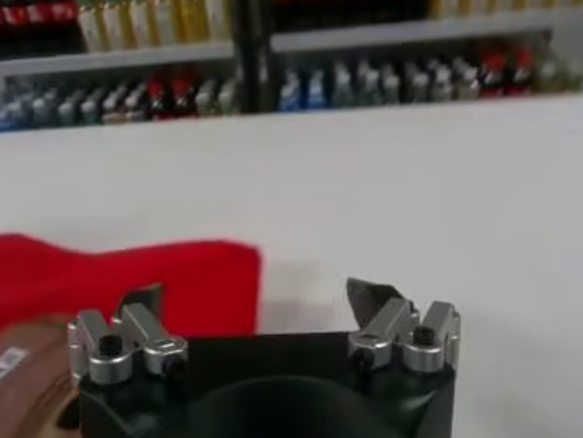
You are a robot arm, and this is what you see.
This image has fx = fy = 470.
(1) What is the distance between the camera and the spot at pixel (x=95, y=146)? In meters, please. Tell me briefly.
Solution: Estimated at 0.541 m.
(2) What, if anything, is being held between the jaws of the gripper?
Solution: The gripper is not holding anything between its jaws.
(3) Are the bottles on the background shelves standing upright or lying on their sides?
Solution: The bottles are standing upright.
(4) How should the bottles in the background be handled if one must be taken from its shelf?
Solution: A bottle should be gripped firmly and lifted out slowly so that the neighbouring bottles are not knocked over.
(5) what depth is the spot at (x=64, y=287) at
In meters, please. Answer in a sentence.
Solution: The spot at (x=64, y=287) sits about 0.332 m away.
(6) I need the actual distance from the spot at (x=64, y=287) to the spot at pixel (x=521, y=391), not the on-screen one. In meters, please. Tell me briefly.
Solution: 0.298 m or so.
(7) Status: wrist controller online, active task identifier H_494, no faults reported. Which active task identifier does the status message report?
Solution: The active task identifier is H_494.
